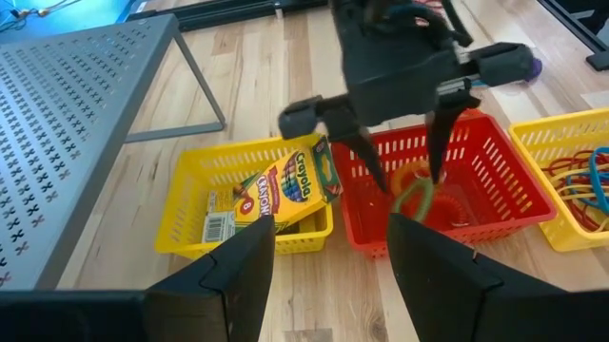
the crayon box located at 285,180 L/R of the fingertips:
left
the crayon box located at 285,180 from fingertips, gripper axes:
left 1.2 inches, down 1.9 inches, forward 6.7 inches
